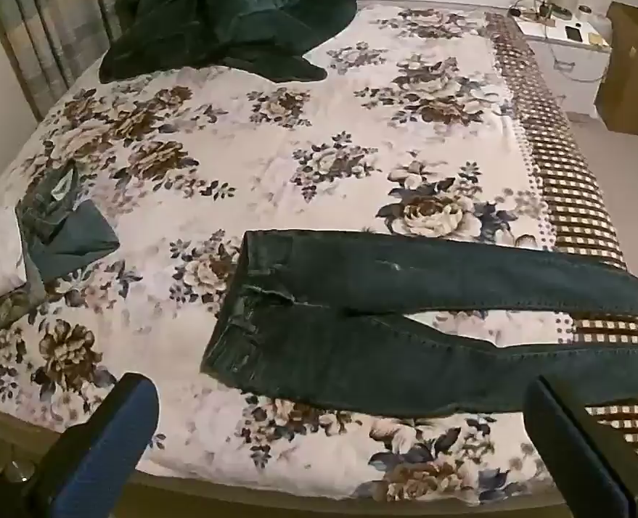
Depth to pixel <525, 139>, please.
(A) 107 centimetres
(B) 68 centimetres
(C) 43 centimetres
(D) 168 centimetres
(A) 107 centimetres
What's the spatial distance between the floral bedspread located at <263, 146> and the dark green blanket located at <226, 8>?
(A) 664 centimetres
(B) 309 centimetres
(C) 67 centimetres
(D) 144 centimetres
(C) 67 centimetres
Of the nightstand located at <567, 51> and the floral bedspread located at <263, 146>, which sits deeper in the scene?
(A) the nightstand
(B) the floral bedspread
(A) the nightstand
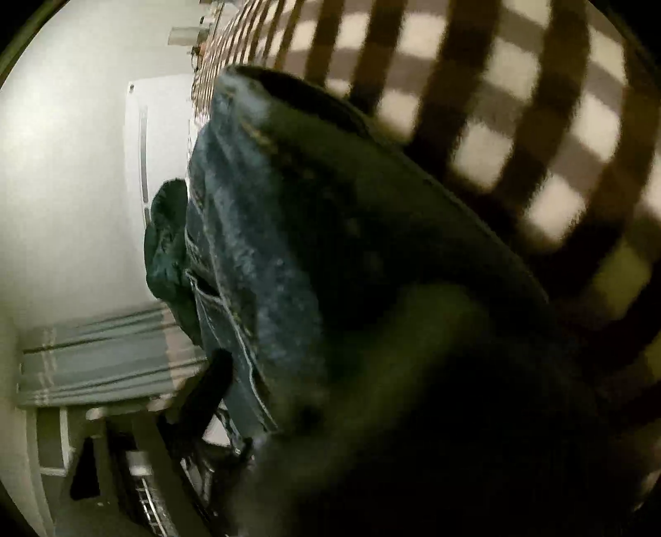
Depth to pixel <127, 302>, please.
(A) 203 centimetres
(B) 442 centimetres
(A) 203 centimetres
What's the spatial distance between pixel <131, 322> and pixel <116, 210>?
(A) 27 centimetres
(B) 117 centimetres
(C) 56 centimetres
(B) 117 centimetres
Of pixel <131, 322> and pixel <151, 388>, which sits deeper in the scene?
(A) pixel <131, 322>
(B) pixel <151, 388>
(A) pixel <131, 322>
